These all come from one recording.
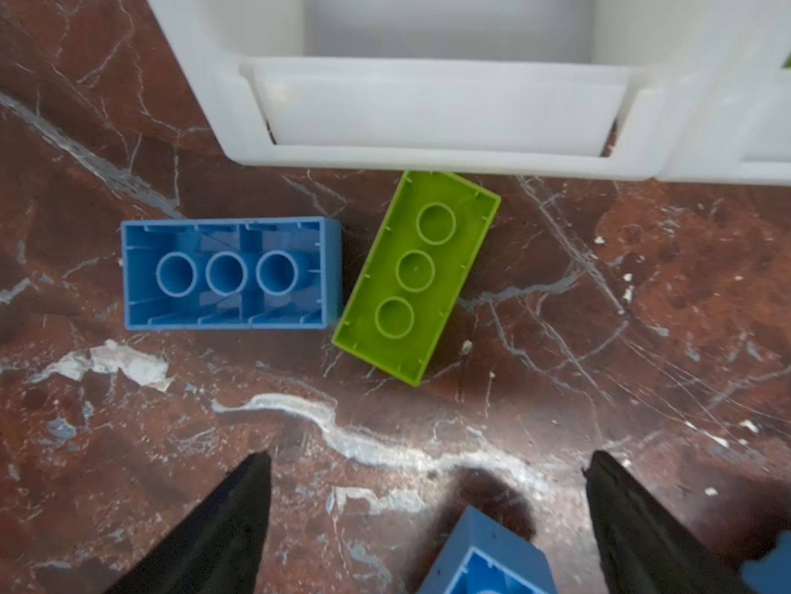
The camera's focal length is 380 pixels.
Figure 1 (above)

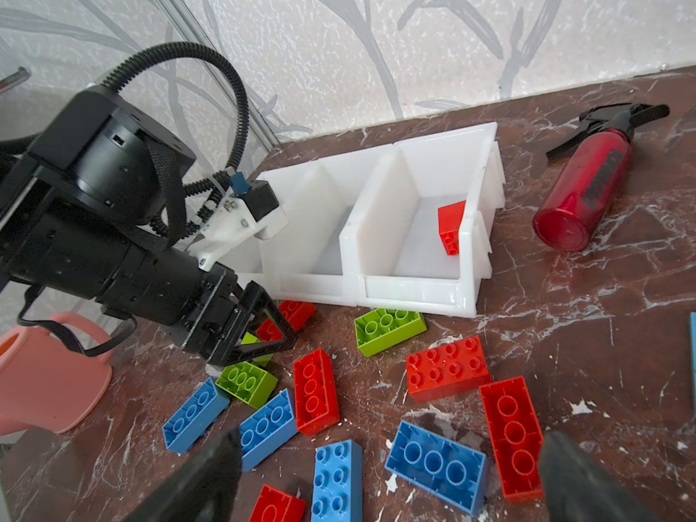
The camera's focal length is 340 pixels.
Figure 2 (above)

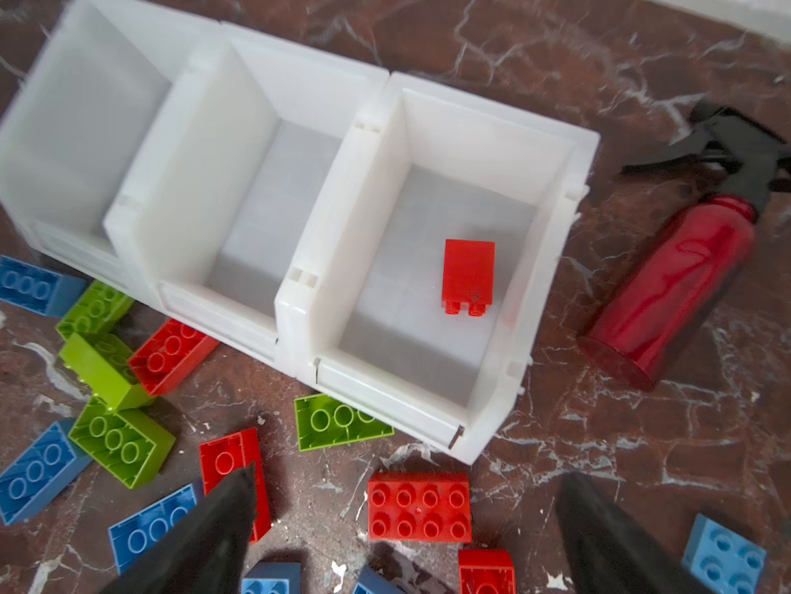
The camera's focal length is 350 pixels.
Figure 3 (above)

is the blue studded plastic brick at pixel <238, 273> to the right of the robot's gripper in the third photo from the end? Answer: No.
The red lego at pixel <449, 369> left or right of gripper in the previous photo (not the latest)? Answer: Right.
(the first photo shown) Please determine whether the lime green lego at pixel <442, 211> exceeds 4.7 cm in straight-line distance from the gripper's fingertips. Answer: Yes.
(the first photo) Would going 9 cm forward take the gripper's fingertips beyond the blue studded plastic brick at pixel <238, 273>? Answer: Yes.
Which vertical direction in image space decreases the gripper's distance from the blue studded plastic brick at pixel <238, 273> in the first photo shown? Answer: Up.
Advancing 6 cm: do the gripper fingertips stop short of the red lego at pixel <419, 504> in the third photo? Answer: Yes.
